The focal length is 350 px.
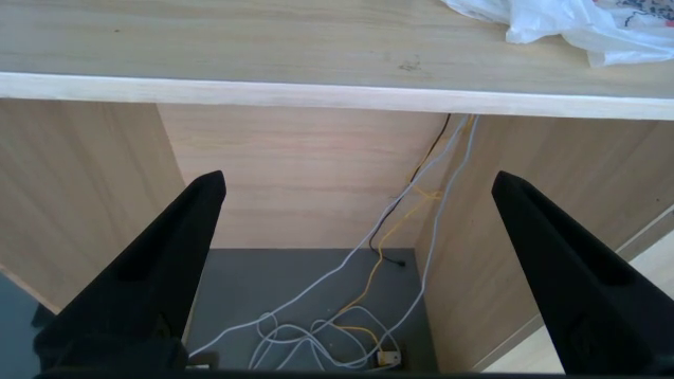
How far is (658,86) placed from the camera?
0.263m

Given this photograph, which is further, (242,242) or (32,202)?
(242,242)

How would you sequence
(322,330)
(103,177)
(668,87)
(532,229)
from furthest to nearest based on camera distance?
(322,330) > (103,177) > (668,87) > (532,229)

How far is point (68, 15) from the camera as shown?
283 mm

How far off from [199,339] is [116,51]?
3.416 ft

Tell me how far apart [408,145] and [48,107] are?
2.500 ft

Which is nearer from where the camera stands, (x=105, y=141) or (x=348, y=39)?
(x=348, y=39)

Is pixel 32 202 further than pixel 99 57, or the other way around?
pixel 32 202

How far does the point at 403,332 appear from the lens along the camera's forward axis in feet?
3.645

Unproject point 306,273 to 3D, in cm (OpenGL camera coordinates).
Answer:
(-11.0, -29.9, -122.1)

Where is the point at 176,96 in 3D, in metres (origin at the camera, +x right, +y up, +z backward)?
(-0.102, 0.059, -0.220)

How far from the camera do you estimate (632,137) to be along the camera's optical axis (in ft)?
1.488

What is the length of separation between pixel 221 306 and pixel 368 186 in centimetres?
62.5

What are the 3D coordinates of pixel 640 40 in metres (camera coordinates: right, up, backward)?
(0.236, 0.116, -0.272)

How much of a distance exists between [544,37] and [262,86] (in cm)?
27.0

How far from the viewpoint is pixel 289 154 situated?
3.147 feet

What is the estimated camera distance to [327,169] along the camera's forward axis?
3.304 feet

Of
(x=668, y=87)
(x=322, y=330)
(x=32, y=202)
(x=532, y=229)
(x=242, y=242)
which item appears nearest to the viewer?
(x=532, y=229)

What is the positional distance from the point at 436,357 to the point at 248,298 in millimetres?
635

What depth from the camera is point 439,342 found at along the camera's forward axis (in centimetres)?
105.6

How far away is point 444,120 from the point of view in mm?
896

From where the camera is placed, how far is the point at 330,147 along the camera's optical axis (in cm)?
95.0

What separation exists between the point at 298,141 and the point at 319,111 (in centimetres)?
10.6
